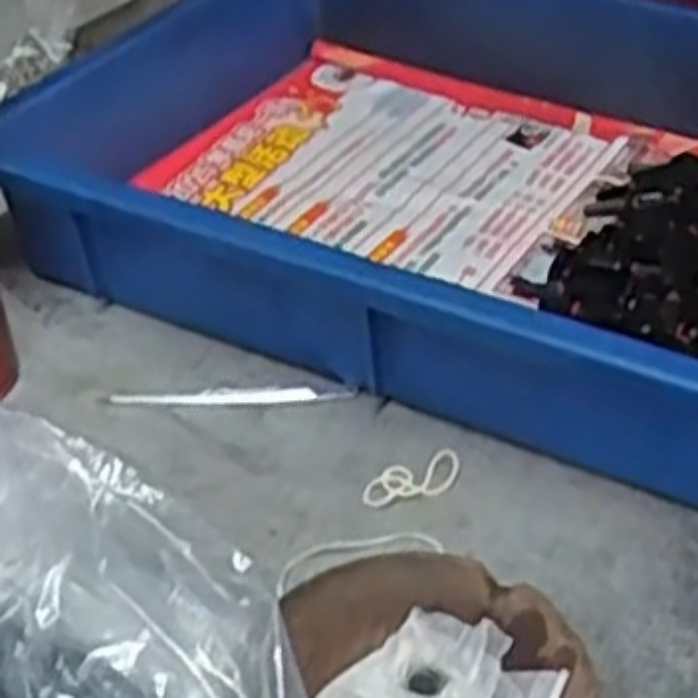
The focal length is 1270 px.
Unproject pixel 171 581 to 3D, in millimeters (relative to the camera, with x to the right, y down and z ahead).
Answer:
(-45, 59, 325)

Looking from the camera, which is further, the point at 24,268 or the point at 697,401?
the point at 24,268

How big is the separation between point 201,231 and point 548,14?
0.285 meters

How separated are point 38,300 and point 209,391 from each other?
11.4 centimetres

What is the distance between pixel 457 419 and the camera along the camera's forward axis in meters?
0.518

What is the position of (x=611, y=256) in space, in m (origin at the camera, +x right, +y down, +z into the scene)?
(0.121, -0.042, 0.574)

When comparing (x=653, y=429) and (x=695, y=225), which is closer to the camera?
(x=653, y=429)

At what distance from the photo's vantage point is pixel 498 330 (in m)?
0.455

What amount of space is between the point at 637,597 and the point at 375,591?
0.309 ft

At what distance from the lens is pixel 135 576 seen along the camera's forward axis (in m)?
0.325

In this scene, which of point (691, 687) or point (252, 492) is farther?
point (252, 492)

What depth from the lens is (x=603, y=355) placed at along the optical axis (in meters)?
0.436

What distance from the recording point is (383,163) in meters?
0.680

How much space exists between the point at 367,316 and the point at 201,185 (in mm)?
215

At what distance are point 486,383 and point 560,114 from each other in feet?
0.903

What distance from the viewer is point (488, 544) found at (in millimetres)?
472

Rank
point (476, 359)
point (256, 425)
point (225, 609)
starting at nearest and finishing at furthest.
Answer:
point (225, 609)
point (476, 359)
point (256, 425)

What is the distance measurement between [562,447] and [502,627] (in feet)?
0.288

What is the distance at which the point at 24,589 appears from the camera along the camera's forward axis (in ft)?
1.063

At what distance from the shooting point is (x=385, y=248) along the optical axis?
2.021ft

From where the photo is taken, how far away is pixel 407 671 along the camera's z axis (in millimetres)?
418

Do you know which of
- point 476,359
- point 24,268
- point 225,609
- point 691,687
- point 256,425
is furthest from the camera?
point 24,268

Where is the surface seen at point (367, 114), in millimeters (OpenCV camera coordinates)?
(11, -134, 726)
